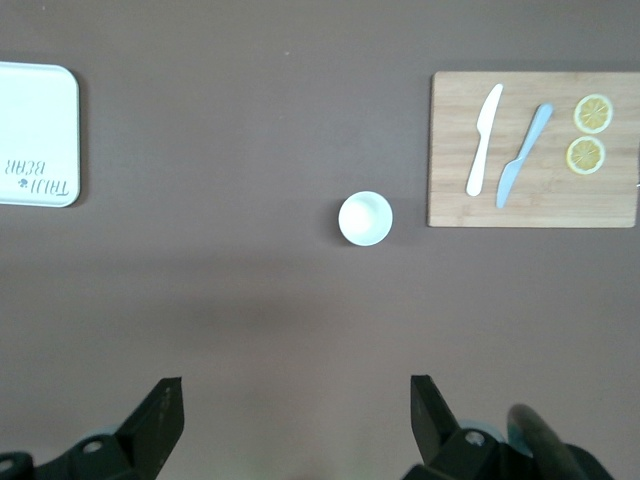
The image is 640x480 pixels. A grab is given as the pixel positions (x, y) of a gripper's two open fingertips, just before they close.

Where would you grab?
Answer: [[348, 242], [377, 190]]

